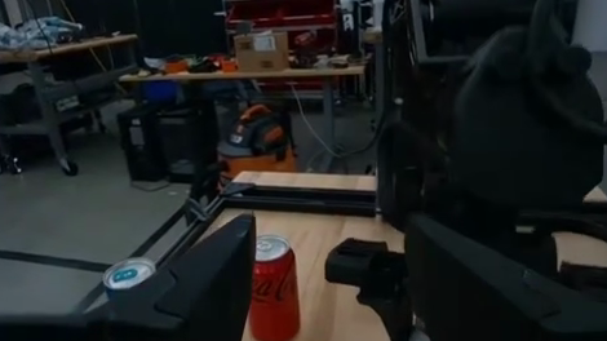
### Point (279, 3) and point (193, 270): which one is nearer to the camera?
point (193, 270)

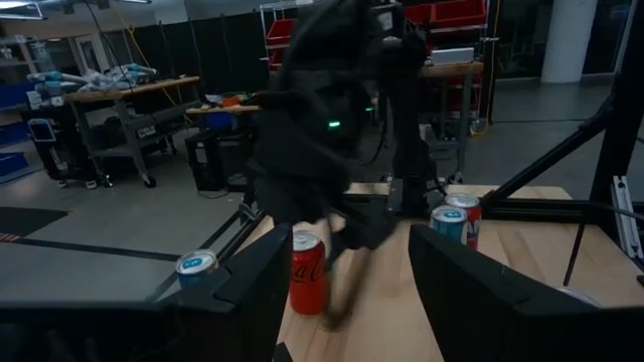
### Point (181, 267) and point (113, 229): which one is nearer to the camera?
point (181, 267)

